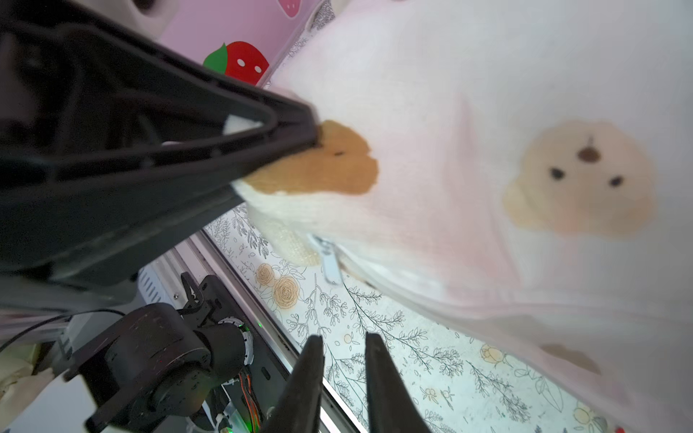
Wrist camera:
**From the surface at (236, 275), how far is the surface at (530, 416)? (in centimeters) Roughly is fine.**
36 cm.

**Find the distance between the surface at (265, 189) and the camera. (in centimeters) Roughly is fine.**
7 cm.

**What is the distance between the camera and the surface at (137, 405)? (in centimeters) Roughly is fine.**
17 cm.

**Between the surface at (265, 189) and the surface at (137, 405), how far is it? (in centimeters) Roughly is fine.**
21 cm.

